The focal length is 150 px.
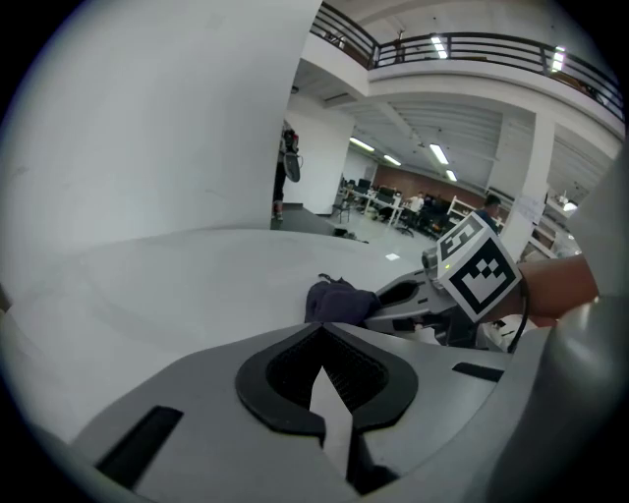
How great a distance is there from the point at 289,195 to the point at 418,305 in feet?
11.49

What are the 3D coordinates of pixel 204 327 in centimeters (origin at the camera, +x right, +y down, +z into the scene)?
(-14.7, 9.9, 15.0)

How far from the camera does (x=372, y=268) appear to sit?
0.35 meters

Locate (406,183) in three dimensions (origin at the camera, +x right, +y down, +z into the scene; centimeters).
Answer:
(318.6, -248.1, 475.6)

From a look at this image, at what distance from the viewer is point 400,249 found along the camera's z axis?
3.25m

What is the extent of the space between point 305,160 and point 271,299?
11.479 ft

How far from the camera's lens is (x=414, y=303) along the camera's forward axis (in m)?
0.15

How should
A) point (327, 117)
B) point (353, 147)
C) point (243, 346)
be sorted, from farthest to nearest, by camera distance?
point (353, 147)
point (327, 117)
point (243, 346)

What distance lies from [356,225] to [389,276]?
3790mm

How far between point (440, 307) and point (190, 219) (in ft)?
1.65

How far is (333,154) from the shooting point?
3.32 meters

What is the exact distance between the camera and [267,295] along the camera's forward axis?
8.85 inches

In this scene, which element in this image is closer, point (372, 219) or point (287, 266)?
point (287, 266)

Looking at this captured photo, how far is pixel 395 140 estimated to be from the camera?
11.476 feet

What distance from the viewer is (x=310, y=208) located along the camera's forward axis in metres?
3.81

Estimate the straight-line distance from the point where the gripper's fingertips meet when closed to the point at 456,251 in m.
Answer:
0.14

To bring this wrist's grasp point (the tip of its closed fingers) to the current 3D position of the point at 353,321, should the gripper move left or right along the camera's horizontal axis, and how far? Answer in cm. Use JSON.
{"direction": "right", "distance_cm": 3.1}

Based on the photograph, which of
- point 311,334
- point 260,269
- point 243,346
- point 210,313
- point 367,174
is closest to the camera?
point 243,346

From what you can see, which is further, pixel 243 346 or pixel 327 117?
pixel 327 117

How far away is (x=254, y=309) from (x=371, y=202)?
5257 mm

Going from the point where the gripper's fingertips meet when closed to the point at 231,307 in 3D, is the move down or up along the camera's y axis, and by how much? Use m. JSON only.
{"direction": "down", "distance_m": 0.028}

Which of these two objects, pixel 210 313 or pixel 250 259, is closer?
pixel 210 313

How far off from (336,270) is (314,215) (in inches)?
119.26

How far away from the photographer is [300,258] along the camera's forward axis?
0.33 m

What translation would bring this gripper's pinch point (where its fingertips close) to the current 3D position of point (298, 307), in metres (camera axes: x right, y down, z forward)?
(-0.041, 0.035, 0.108)

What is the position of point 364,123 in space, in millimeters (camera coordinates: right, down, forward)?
(1151, -3313, 3082)

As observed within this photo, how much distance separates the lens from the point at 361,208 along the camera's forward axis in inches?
195.10
